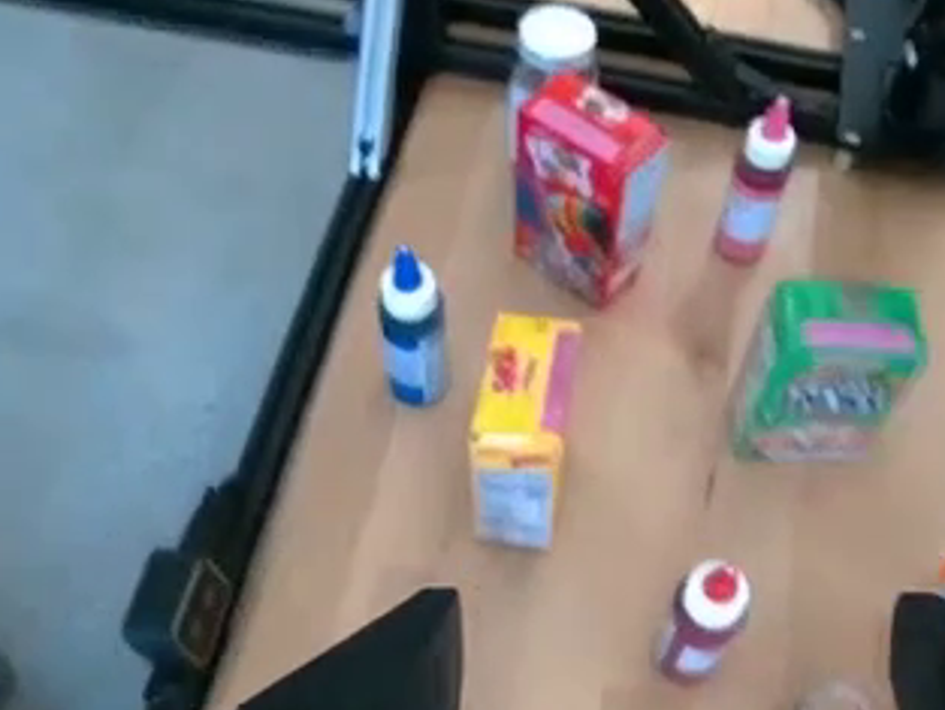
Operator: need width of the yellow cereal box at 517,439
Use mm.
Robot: about 41 millimeters
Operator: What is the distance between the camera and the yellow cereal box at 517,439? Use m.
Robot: about 0.430 meters
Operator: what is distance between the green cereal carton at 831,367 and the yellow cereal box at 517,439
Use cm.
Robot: about 16.5 centimeters
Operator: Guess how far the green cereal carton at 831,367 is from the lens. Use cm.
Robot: about 48.5 centimeters
